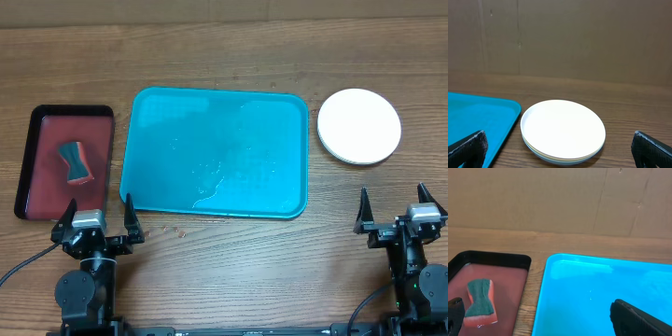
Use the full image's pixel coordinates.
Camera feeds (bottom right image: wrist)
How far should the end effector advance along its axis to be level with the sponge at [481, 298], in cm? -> 13.7
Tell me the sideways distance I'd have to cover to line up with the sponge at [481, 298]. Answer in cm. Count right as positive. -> -10.2
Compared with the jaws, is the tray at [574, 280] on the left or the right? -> right
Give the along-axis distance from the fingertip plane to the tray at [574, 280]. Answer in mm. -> 226
